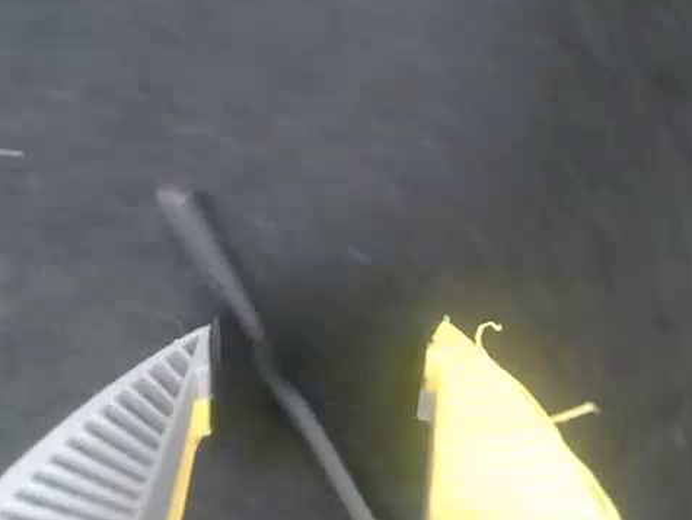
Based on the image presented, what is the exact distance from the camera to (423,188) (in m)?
0.123

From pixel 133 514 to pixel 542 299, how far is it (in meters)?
0.089

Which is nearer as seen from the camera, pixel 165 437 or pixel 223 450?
pixel 165 437

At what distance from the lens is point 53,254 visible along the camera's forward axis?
0.111 metres

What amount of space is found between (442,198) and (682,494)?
96mm

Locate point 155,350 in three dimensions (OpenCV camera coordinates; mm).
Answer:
(-36, 17, 121)

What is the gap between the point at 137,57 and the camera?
10.5 centimetres

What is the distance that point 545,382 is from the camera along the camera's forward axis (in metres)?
0.142

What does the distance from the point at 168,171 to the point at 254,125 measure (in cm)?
1.7

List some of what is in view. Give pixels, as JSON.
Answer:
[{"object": "thin cord", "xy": [305, 418]}]

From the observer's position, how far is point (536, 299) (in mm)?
136

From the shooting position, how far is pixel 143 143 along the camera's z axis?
0.358 ft

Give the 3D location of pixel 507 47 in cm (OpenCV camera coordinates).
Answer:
(2.8, -3.7, 11.9)

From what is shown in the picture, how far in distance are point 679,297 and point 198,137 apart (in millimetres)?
102

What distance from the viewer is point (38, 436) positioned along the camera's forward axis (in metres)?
0.121

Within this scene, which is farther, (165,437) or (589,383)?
(589,383)

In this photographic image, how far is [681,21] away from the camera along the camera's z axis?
12.4 cm
